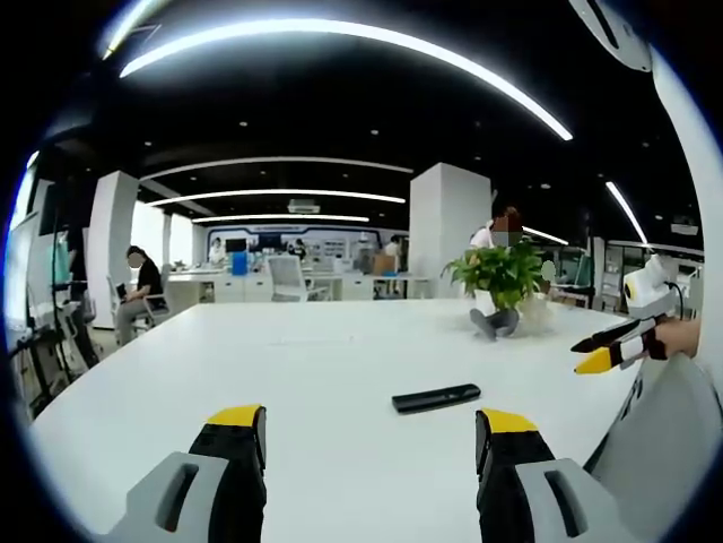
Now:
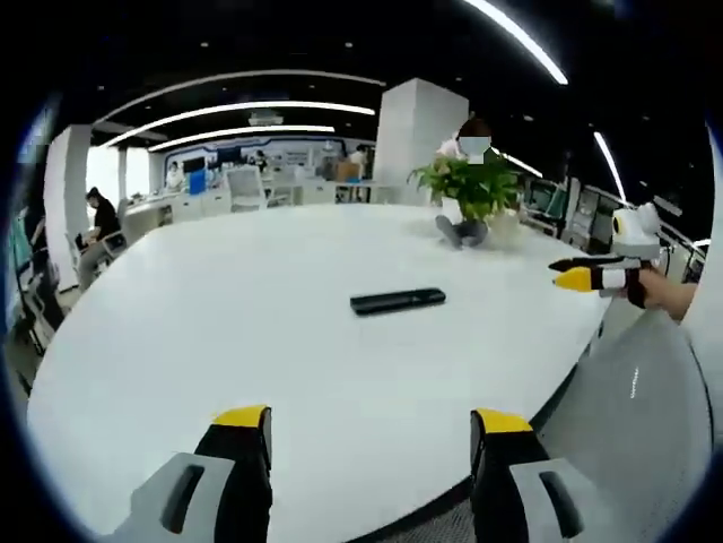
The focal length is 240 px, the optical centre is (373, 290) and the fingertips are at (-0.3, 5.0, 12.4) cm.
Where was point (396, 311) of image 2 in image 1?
[434, 409]
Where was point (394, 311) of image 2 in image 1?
[433, 409]
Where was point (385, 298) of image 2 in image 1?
[425, 396]
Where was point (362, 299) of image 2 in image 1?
[402, 397]
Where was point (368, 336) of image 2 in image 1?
[407, 435]
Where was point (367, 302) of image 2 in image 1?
[408, 401]
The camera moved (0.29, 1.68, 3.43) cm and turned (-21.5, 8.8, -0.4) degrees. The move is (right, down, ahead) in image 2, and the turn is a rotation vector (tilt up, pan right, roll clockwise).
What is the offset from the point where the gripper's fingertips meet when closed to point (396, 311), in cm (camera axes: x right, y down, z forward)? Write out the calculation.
Same point in image 1: (434, 409)
Lens distortion: too large to triangulate
Depth by eye ≈ 34.5 cm
Right of the camera = (x - centre x) · depth / focal length = (396 - 373) · 34.5 / 240 = 3.3 cm
Down from the camera = (y - centre y) · depth / focal length = (311 - 290) · 34.5 / 240 = 3.0 cm
Offset = (right, down, depth) - fingertips = (3.3, 3.0, 34.5) - (-0.3, 5.0, 12.4) = (3.6, -2.0, 22.1) cm
Between the fingers? no
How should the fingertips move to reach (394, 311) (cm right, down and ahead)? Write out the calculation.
Same point in image 1: (433, 409)
Lens distortion: too large to triangulate
Depth by eye ≈ 34.6 cm
Right of the camera = (x - centre x) · depth / focal length = (394 - 373) · 34.6 / 240 = 3.0 cm
Down from the camera = (y - centre y) · depth / focal length = (311 - 290) · 34.6 / 240 = 3.0 cm
Offset = (right, down, depth) - fingertips = (3.0, 3.0, 34.6) - (-0.3, 5.0, 12.4) = (3.3, -2.0, 22.2) cm
Between the fingers? no
